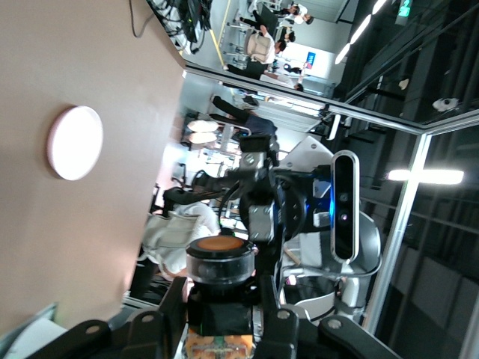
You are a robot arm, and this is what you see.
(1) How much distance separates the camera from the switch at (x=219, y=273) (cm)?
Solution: 14.6 cm
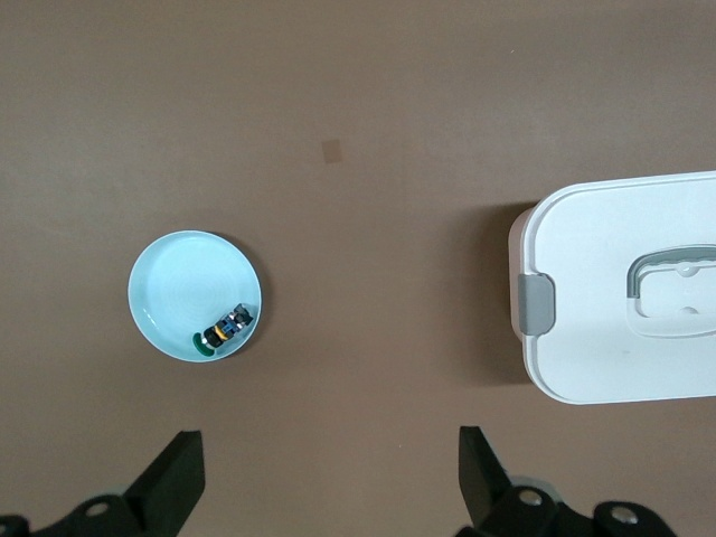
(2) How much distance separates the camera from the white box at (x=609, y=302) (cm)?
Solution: 44.1 cm
